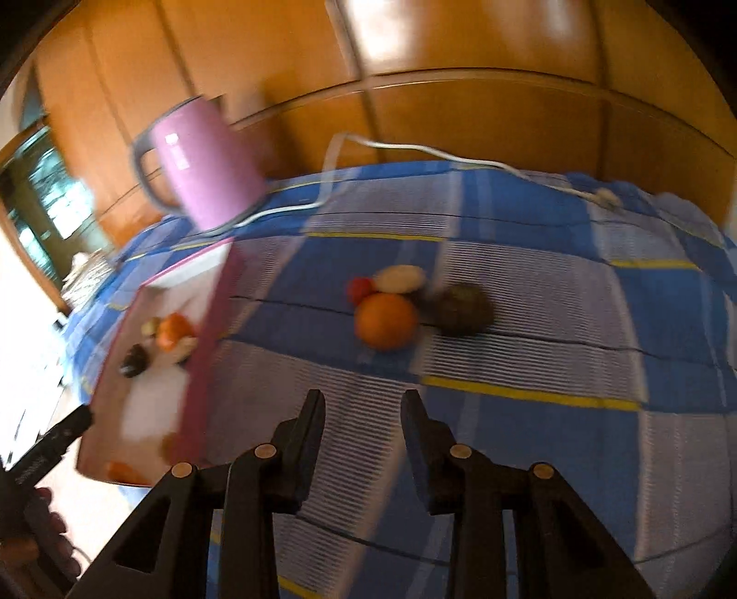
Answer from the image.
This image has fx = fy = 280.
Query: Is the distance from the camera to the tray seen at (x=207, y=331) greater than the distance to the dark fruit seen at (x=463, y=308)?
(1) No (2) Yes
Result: 2
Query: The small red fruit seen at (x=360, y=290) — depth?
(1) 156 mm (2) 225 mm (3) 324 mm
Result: 2
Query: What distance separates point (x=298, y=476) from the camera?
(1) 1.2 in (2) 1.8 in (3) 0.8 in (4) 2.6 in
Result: 4
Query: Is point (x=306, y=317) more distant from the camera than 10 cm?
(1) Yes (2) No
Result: 1
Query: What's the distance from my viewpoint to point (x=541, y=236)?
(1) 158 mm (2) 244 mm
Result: 2
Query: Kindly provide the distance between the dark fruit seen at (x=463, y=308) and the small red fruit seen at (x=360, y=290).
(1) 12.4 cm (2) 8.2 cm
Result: 2
